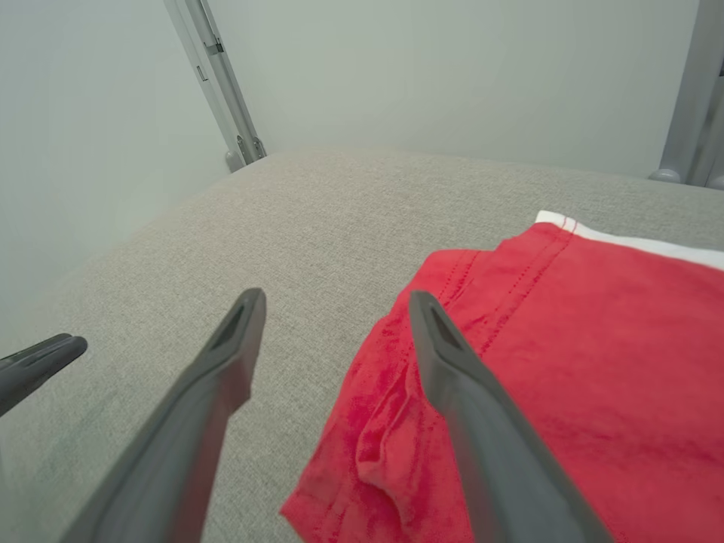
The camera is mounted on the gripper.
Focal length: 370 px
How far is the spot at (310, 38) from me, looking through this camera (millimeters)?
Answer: Depth: 743 millimeters.
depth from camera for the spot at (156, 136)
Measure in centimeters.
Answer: Estimated at 83.0 centimeters.
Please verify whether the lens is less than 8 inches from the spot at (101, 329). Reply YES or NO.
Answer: NO
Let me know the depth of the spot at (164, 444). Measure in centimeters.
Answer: The spot at (164, 444) sits about 5.8 centimeters away.
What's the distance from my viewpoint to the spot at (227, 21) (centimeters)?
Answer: Somewhere near 84.5 centimeters.
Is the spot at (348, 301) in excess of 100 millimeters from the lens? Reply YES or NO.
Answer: YES
